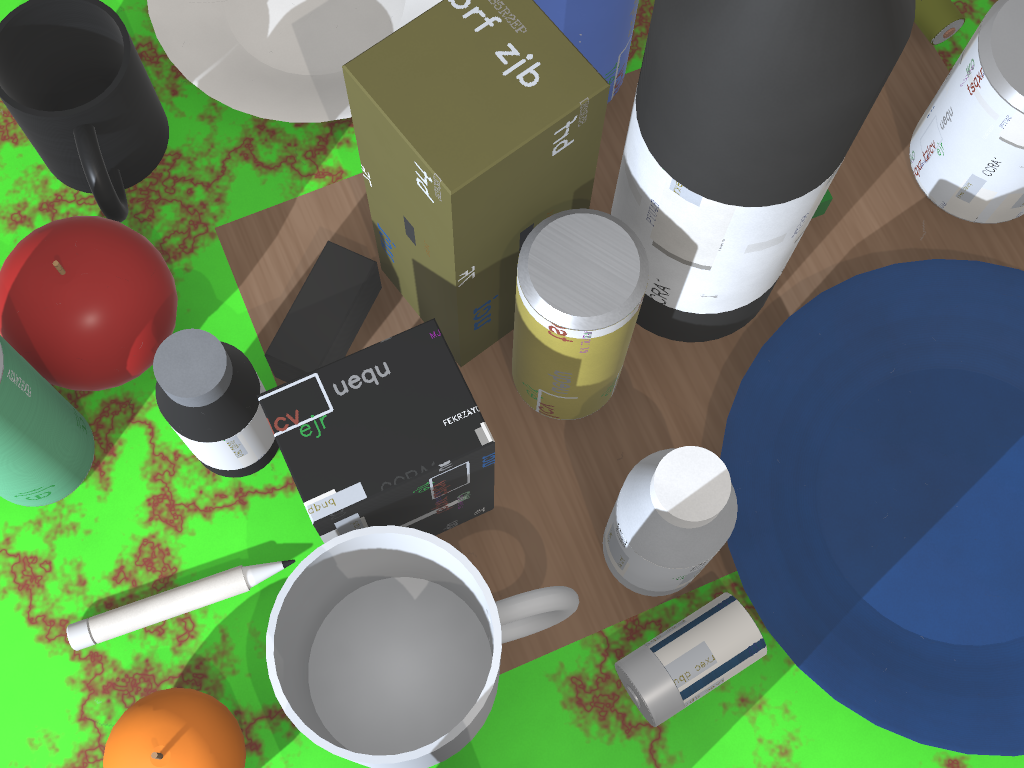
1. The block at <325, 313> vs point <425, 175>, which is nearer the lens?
Point <425, 175>.
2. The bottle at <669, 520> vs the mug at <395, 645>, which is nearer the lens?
The bottle.
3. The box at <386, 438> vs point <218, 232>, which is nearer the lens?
The box at <386, 438>.
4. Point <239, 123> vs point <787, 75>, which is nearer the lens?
Point <787, 75>.
